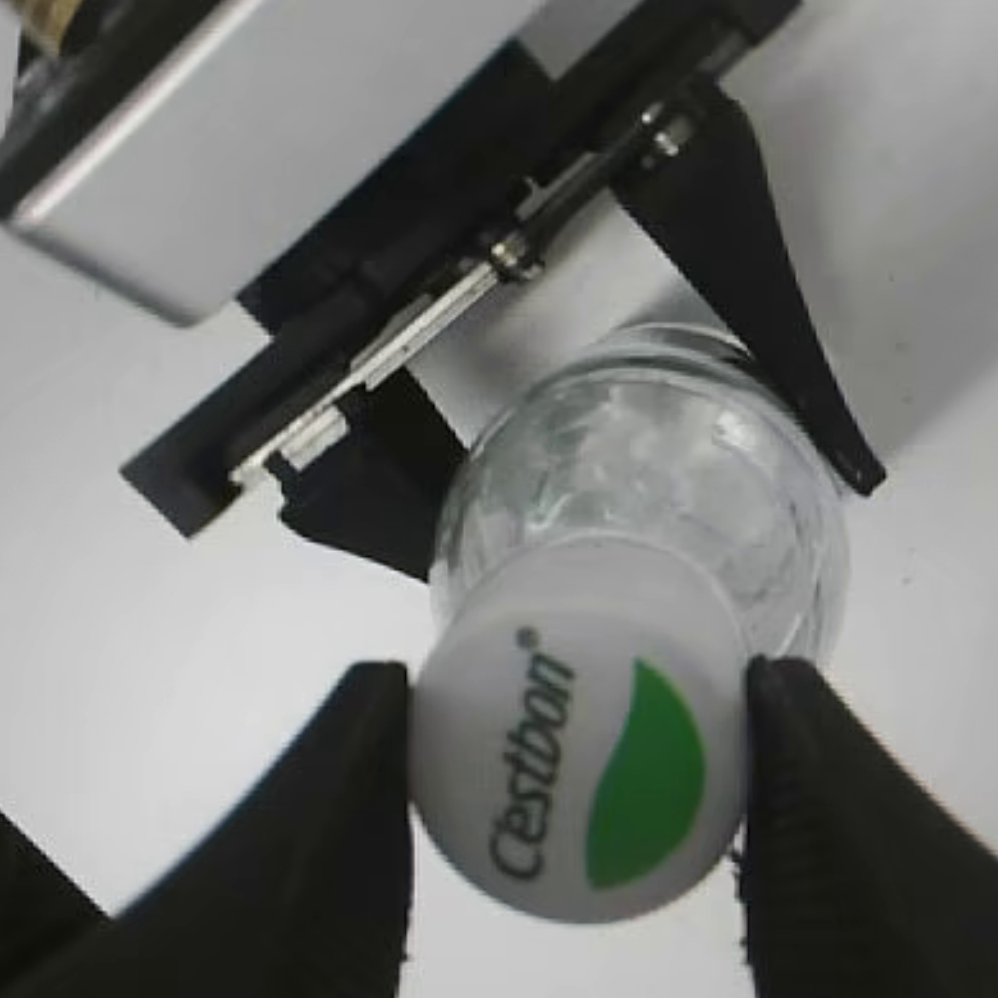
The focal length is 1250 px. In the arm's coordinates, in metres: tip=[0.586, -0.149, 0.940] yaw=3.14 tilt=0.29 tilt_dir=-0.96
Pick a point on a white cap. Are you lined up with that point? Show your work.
White cap: at (577, 763)
Where the gripper would land: (583, 763)
Gap right in the image: about 0.003 m
Gap up in the image: about 0.008 m
Image right, in the arm's axes = (cos(yaw), sin(yaw)) = (cos(3.14), sin(3.14)) = (-1.000, 0.002)
Image up, in the arm's axes = (-sin(yaw), cos(yaw)) = (-0.002, -1.000)
Move = gap right * image right + gap up * image up = 0.003 * (-1.000, 0.002) + 0.008 * (-0.002, -1.000) = (-0.003, -0.008) m
Goal = tip + move = (0.586, -0.149) + (-0.003, -0.008) = (0.583, -0.157) m
Distance to move = sqrt((-0.003)^2 + (-0.008)^2) = 0.009 m
Lined up (within 0.02 m)? 0.009 < 0.02, so yes
